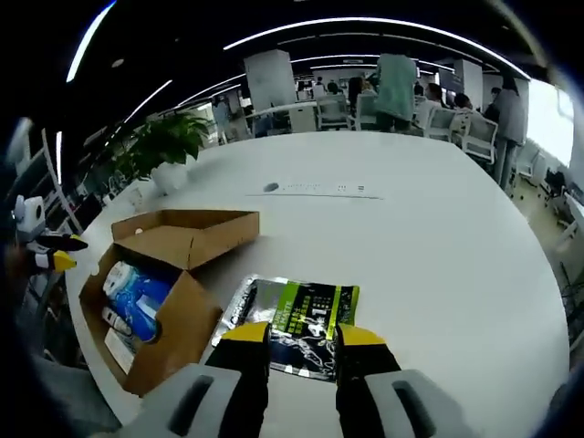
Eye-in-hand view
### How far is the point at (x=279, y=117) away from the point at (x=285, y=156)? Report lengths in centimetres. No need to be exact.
Close to 383 centimetres.

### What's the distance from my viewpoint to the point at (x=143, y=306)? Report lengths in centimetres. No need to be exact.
About 17 centimetres.

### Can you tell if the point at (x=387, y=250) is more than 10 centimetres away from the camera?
Yes.

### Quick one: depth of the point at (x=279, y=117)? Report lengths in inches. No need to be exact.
143 inches or so.

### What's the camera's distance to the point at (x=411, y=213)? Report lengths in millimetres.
I'd say 313 millimetres.

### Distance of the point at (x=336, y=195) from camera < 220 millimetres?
No.

